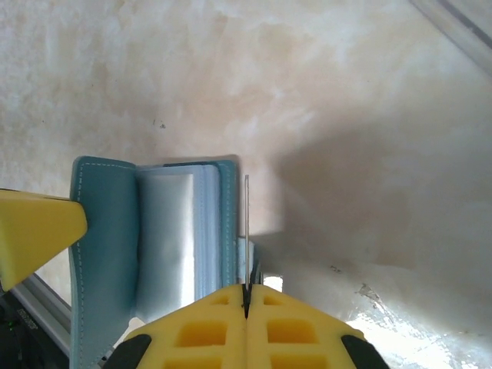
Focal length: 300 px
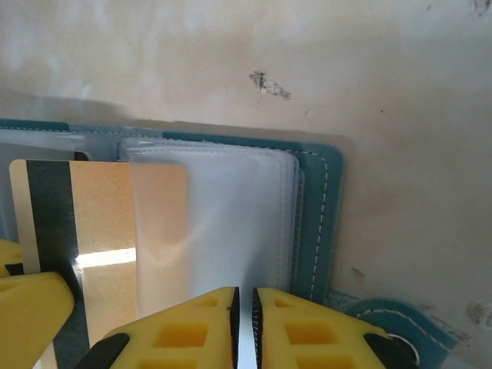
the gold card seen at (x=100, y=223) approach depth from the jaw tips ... 1.7 cm
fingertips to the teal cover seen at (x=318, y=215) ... 3.5 cm
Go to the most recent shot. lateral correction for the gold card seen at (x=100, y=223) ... left
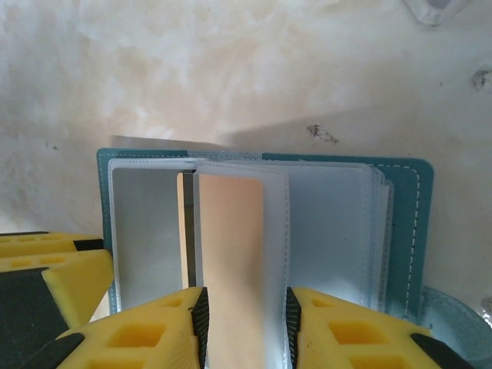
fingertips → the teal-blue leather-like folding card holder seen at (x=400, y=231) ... 5.7 cm
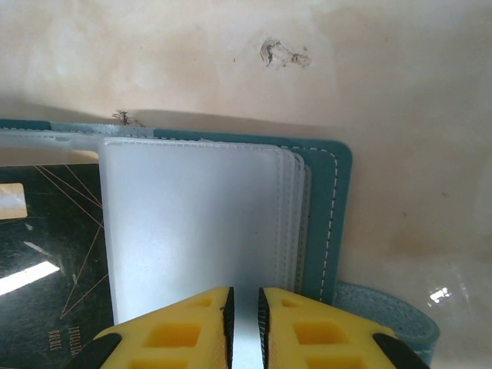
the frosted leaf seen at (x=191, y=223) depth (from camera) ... 9.2 cm
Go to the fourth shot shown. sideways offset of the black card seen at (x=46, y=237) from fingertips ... left: 6.4 cm
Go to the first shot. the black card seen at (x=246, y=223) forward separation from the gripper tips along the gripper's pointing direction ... 6.2 cm
